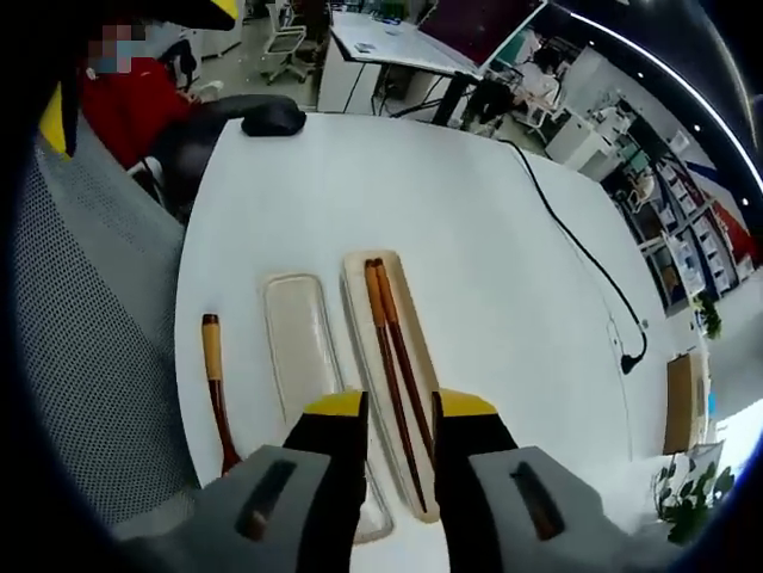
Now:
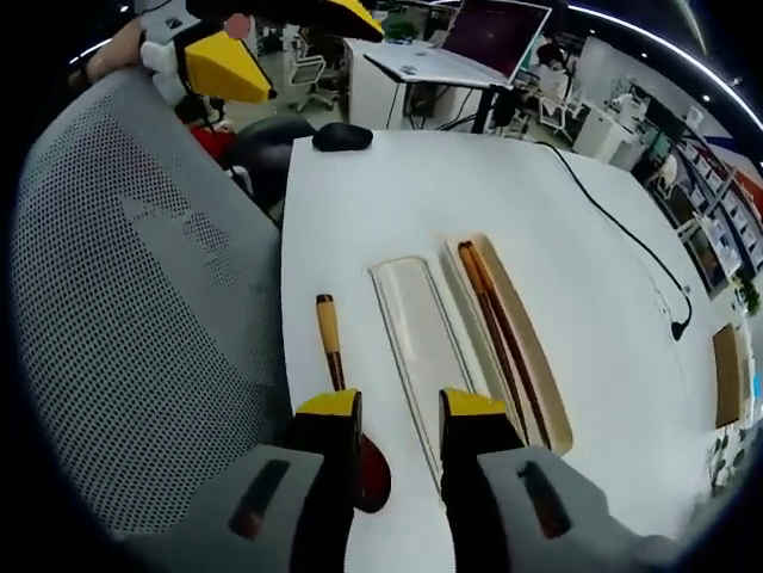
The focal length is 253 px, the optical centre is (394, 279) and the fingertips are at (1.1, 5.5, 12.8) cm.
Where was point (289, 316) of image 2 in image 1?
[179, 331]
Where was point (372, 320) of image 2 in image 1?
[258, 346]
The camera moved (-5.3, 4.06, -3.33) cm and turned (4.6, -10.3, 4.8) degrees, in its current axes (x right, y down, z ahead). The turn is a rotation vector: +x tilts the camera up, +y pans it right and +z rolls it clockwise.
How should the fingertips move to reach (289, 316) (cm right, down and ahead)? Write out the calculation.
Match in image 1: (179, 331)
Lens distortion: too large to triangulate
Estimated depth ≈ 21.2 cm
Right of the camera ≈ -9.5 cm
Down from the camera ≈ 3.3 cm
Offset = (right, down, depth) − fingertips = (-9.5, 3.3, 21.2) − (1.1, 5.5, 12.8) = (-10.6, -2.2, 8.4) cm
Would closing now pinch that exact spot? no
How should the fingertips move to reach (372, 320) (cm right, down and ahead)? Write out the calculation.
Match in image 1: (258, 346)
Lens distortion: too large to triangulate
Estimated depth ≈ 21.9 cm
Right of the camera = (x − centre x) × depth / focal length = (372 − 394) × 21.9 / 253 = -1.9 cm
Down from the camera = (y − centre y) × depth / focal length = (320 − 279) × 21.9 / 253 = 3.5 cm
Offset = (right, down, depth) − fingertips = (-1.9, 3.5, 21.9) − (1.1, 5.5, 12.8) = (-3.0, -2.0, 9.1) cm
Would closing now pinch that exact spot? no
